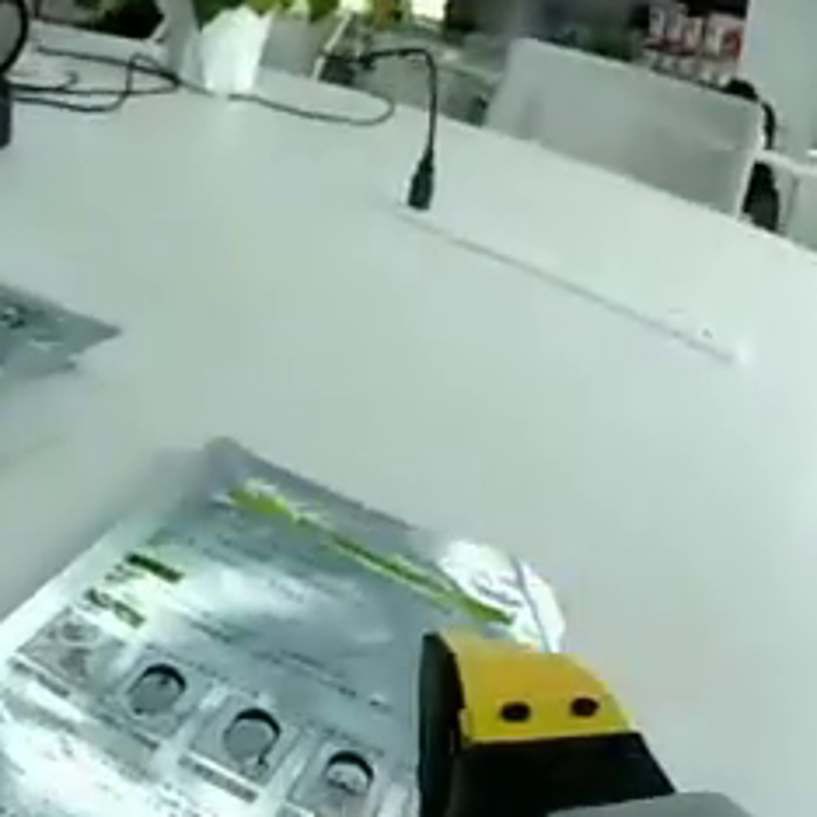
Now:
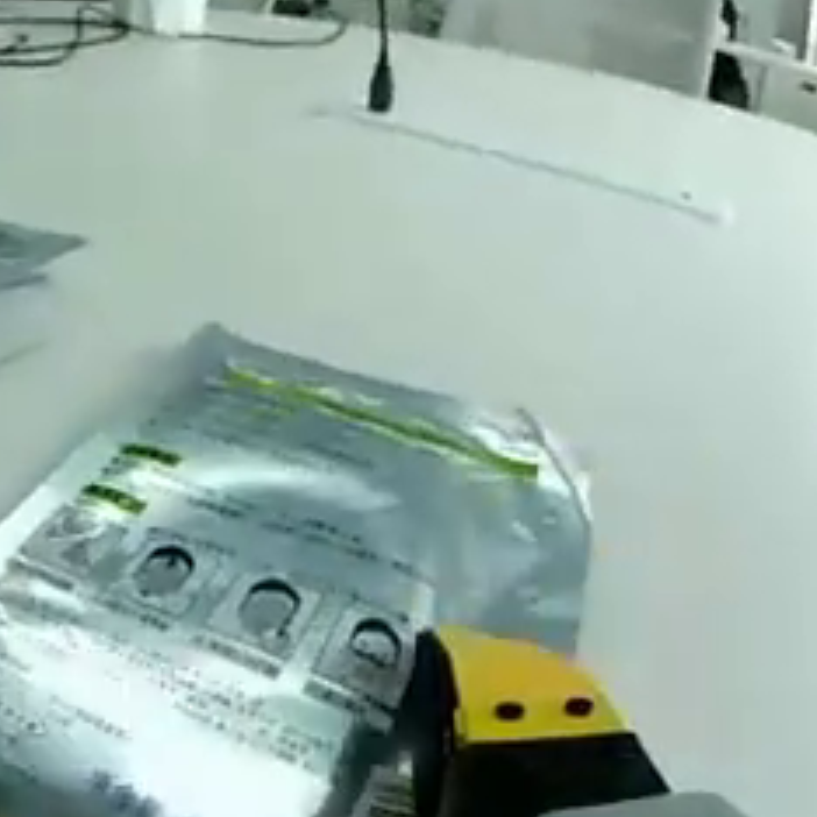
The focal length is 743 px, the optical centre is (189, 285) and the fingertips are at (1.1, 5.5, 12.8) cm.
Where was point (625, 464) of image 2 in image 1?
[608, 600]
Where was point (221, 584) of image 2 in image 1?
[209, 708]
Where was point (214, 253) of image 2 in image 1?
[237, 348]
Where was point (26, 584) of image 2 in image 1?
[24, 686]
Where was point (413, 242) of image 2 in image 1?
[432, 360]
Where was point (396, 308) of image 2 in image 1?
[405, 433]
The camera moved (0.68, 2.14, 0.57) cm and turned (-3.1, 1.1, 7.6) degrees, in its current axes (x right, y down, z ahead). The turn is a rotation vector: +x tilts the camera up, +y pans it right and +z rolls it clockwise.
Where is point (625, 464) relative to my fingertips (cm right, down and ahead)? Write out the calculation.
Match in image 1: (608, 600)
Lens distortion: too large to triangulate
Estimated depth ≈ 16.8 cm
Right of the camera ≈ 11.5 cm
Down from the camera ≈ 4.7 cm
From the fingertips = (right, down, depth) − fingertips = (11.5, 4.7, 16.8) − (1.1, 5.5, 12.8) = (10.4, -0.8, 4.0) cm
Would the fingertips close on that exact spot? no
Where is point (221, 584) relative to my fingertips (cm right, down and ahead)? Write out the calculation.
Match in image 1: (209, 708)
Lens distortion: too large to triangulate
Estimated depth ≈ 13.6 cm
Right of the camera ≈ 0.6 cm
Down from the camera ≈ 5.8 cm
From the fingertips = (right, down, depth) − fingertips = (0.6, 5.8, 13.6) − (1.1, 5.5, 12.8) = (-0.5, 0.3, 0.8) cm
Would the fingertips close on that exact spot? maybe
